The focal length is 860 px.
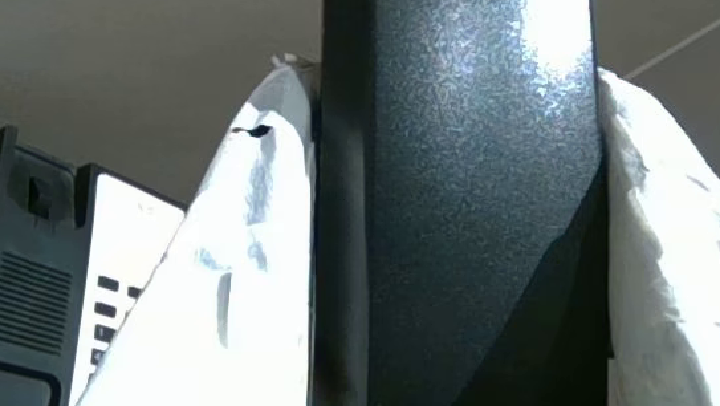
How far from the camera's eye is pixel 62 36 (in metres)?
0.596

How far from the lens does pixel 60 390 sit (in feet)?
1.648

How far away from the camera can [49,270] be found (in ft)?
1.741

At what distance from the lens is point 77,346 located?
20.72 inches

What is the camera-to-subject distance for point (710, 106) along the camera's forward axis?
1037 millimetres

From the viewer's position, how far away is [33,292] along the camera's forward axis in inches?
20.42

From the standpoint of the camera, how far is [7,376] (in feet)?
1.607

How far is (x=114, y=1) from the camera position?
58.5 centimetres
